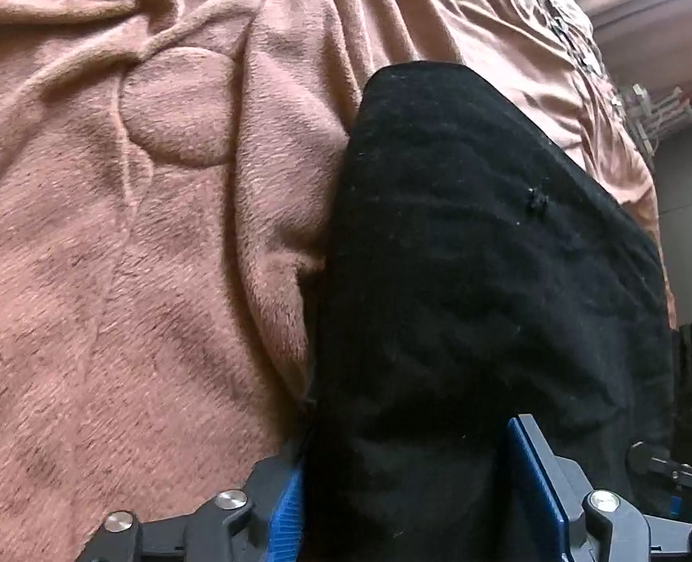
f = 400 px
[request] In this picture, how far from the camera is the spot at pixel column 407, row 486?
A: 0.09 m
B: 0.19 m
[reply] A
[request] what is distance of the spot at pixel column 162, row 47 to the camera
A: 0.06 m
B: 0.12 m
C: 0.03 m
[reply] B
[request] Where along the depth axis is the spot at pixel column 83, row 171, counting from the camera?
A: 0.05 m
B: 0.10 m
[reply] B
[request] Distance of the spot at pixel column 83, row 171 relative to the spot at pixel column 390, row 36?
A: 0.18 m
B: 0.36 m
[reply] A
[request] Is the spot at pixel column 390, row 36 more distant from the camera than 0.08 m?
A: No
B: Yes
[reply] B
